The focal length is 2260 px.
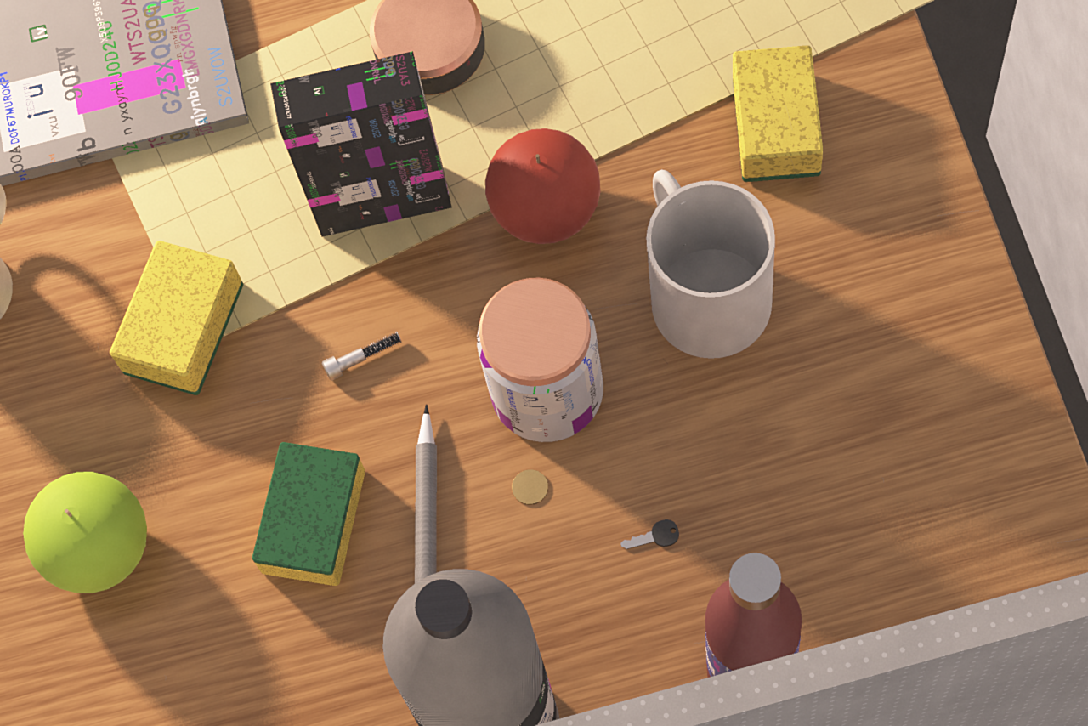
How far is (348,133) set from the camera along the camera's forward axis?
5.047 feet

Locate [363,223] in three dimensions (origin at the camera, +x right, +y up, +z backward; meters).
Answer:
(-0.133, 0.103, -1.667)

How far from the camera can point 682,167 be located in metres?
1.676

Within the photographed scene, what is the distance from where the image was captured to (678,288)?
1.520 m

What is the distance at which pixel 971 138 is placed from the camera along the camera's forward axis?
249.7 centimetres

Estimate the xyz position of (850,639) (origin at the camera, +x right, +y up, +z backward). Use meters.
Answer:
(0.144, -0.130, -1.059)

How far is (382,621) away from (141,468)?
0.696 ft

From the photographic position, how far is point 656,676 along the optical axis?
1536mm

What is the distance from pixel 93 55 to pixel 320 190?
0.251m

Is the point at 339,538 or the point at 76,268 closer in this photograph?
the point at 339,538

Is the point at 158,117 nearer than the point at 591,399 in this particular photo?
No

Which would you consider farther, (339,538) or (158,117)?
(158,117)

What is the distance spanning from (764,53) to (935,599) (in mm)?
419

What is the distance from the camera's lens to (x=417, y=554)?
5.141 feet

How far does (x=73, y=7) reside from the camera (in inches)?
68.79

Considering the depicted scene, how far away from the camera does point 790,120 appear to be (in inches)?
64.40

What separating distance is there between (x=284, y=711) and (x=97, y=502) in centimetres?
19.1
